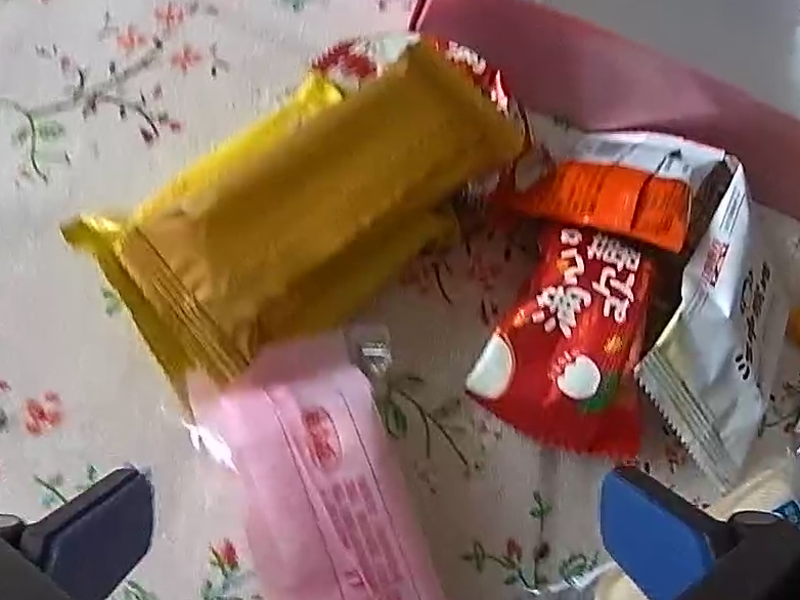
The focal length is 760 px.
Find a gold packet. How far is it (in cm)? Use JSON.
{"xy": [301, 209], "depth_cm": 17.8}
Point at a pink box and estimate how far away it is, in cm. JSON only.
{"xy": [690, 117], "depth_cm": 23.8}
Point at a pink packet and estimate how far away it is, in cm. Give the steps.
Position in the image: (352, 526)
Edges: (253, 557), (411, 502)
Apparent span = sqrt((411 - 253)**2 + (557 - 502)**2) = 167 px
Real span ~ 3.5 cm
Depth = focal length * real span / apparent span = 760 * 3.5 / 167 = 15.9 cm
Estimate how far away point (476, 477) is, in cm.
19.2
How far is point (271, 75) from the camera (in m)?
0.234
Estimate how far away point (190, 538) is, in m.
0.171
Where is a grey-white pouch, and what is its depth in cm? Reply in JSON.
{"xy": [715, 362], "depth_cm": 19.4}
